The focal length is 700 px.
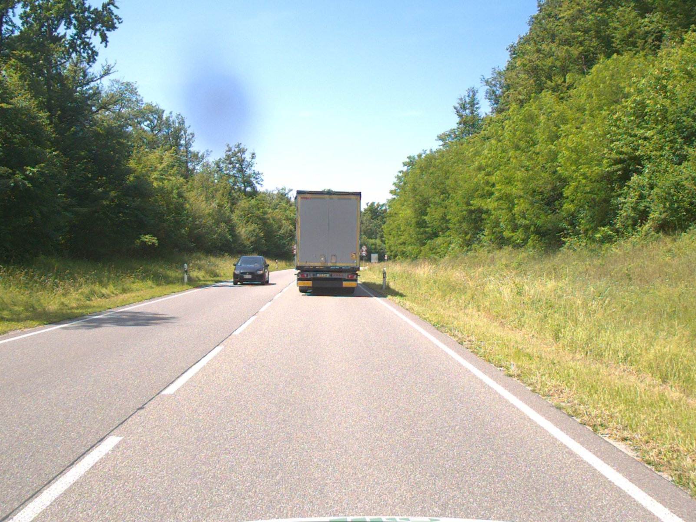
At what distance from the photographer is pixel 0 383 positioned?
8.29 meters

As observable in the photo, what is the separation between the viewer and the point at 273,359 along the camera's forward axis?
10.4 meters

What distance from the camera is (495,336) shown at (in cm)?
1361

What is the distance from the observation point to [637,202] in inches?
871

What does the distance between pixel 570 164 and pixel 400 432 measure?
2045 cm

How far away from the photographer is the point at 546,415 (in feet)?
22.7

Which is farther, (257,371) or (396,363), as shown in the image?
(396,363)

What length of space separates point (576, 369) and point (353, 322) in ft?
24.1

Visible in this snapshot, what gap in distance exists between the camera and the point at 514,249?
36140 millimetres

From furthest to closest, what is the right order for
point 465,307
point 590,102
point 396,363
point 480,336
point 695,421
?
point 590,102
point 465,307
point 480,336
point 396,363
point 695,421

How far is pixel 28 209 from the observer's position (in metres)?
27.8

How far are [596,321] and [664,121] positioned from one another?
473 inches

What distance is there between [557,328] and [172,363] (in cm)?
724

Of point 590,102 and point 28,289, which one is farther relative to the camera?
point 590,102

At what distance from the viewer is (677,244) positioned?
18.4 meters

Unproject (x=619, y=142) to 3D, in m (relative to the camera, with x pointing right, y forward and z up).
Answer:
(9.07, 23.47, 3.79)

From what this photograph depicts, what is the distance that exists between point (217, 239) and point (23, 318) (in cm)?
6123

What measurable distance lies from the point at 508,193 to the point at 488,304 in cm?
1580

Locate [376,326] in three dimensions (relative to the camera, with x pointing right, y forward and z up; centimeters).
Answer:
(64, 1549, -139)

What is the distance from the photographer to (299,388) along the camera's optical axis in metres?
8.16

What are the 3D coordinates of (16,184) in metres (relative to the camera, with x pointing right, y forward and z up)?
(-12.69, 26.86, 2.78)

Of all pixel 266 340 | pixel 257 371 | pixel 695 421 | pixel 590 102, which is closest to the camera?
pixel 695 421

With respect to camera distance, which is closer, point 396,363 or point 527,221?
point 396,363
